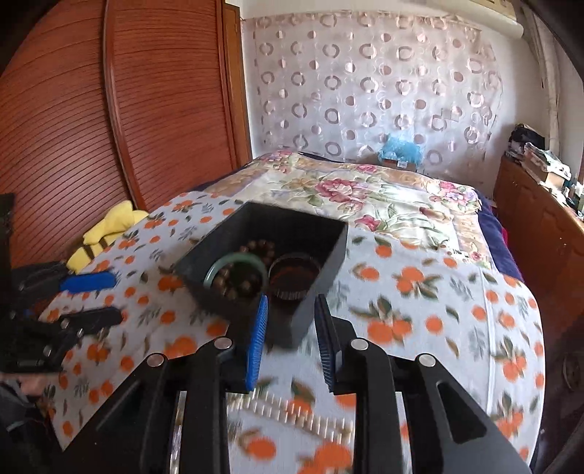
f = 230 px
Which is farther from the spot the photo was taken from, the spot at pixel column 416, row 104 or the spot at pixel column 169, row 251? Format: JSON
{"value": "spot at pixel column 416, row 104"}
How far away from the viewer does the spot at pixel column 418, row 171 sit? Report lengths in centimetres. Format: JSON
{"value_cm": 161.9}
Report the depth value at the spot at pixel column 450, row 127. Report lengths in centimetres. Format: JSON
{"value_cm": 132.0}
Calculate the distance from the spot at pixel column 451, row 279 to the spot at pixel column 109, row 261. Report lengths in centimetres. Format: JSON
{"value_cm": 50.9}
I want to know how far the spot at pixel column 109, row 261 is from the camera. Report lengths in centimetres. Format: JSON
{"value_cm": 29.2}
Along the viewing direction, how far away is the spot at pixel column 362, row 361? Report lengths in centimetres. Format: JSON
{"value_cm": 6.8}
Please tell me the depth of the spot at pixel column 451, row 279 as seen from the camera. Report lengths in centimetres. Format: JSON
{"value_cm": 21.8}
